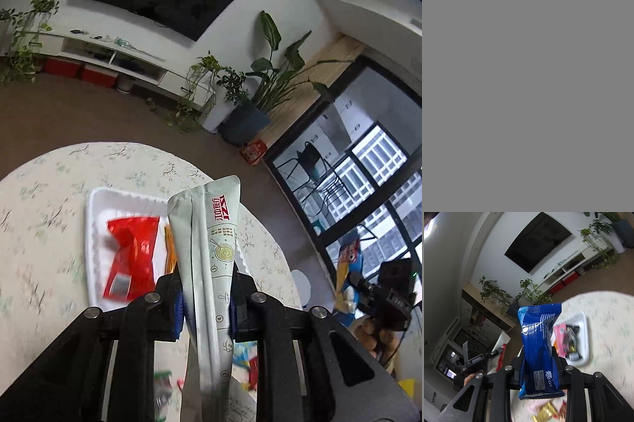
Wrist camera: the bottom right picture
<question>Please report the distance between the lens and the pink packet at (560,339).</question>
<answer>30.9 cm.</answer>
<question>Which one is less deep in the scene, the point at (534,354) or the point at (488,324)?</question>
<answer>The point at (534,354).</answer>
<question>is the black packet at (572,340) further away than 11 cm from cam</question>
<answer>Yes.</answer>
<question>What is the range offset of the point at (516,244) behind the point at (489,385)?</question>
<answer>165.9 cm.</answer>
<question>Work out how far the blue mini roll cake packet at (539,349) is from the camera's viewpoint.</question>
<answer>9.6 cm.</answer>
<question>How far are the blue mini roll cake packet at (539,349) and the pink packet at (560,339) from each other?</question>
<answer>23.7 cm.</answer>
